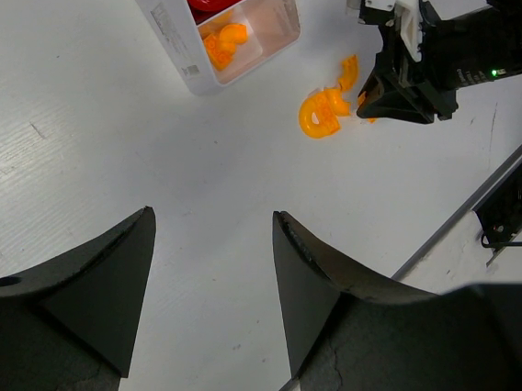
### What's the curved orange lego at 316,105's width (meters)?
Somewhere near 0.039 m.

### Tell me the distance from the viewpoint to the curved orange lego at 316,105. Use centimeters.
Around 39.8 cm.

